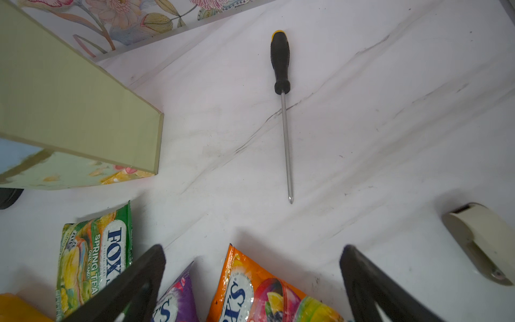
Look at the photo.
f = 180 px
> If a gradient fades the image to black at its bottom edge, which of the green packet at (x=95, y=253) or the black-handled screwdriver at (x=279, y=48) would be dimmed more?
the green packet
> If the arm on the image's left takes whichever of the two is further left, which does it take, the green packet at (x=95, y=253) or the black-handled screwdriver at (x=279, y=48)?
the green packet
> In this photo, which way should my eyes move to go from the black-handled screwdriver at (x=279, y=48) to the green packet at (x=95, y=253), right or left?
left
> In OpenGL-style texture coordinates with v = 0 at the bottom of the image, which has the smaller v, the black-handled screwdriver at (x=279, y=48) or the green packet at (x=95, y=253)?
the green packet
